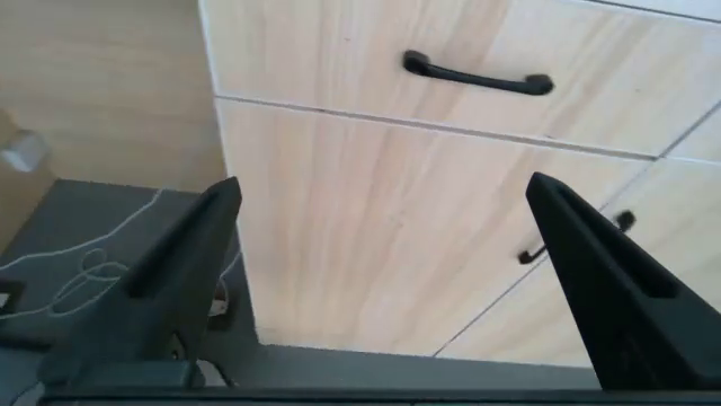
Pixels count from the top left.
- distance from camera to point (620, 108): 37 centimeters
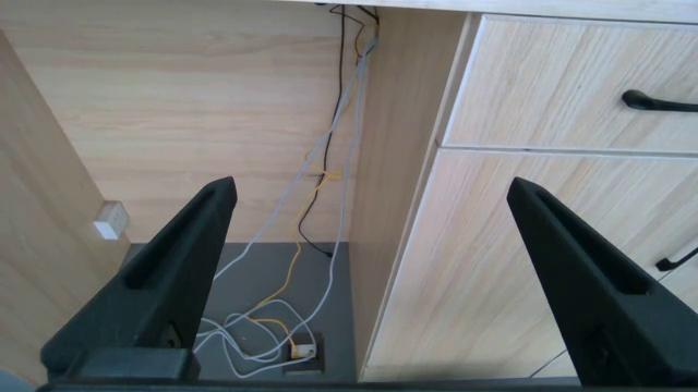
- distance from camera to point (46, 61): 78 centimeters
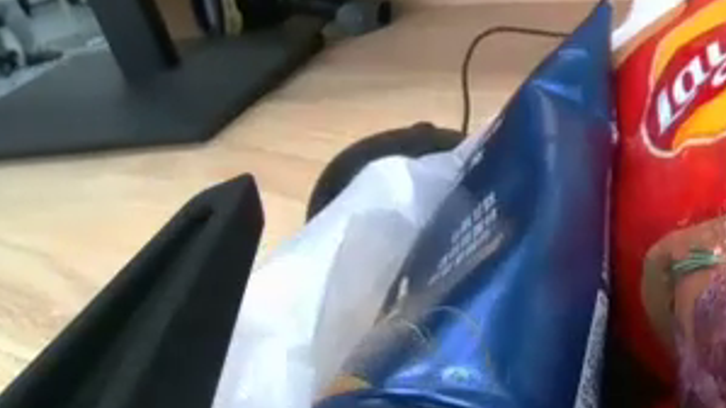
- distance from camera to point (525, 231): 16 centimeters
